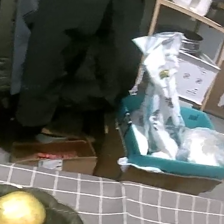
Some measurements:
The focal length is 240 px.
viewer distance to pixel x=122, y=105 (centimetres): 71.0
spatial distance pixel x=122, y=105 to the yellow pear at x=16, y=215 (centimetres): 49.7
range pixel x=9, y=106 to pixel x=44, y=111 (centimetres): 12.7
